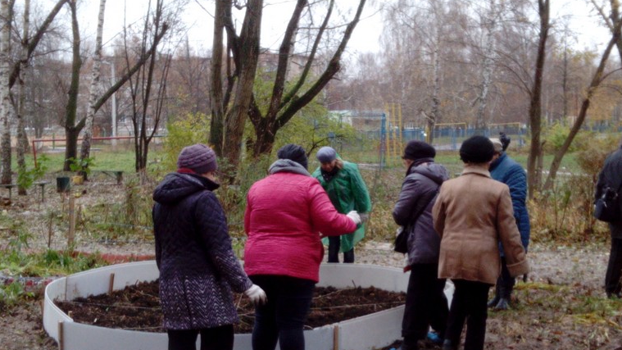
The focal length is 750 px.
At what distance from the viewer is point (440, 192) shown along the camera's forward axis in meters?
4.91

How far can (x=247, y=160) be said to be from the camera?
1211cm

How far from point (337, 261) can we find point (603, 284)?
2988mm

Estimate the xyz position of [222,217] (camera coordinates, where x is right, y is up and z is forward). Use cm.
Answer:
(-46, -22, 393)

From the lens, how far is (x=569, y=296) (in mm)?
7285

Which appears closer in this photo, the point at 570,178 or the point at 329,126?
the point at 570,178

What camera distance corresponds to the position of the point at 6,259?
26.3 ft

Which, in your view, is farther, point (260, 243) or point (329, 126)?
point (329, 126)

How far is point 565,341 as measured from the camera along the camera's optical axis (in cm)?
550

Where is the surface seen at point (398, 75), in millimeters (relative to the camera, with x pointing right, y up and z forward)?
(5289, 5974, 45809)

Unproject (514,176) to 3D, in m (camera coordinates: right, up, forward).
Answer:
(1.70, -0.02, 6.35)

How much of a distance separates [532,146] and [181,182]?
1205 cm

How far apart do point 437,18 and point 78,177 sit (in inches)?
650

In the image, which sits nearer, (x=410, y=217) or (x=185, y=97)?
(x=410, y=217)

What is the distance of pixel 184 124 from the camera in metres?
15.9

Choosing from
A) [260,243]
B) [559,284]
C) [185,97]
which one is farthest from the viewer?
[185,97]

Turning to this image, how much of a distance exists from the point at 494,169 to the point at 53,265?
15.3ft

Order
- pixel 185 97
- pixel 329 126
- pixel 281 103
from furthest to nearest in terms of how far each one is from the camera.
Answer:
pixel 185 97 → pixel 329 126 → pixel 281 103

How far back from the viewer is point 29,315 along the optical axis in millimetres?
6505

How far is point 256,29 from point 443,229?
7375 mm

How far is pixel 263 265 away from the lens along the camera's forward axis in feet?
14.6

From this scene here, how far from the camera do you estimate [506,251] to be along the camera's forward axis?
15.1ft

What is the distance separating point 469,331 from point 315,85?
8955mm
